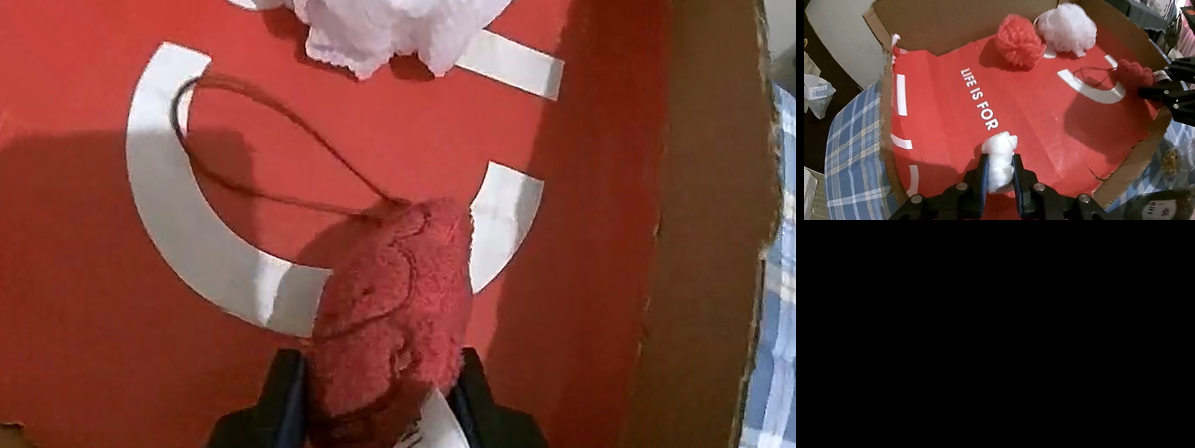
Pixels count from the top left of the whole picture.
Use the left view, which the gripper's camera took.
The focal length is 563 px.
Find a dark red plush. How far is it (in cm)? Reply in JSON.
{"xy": [399, 322], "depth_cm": 10.6}
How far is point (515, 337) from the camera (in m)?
0.153
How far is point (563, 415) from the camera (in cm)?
13.4
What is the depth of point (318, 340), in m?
0.112
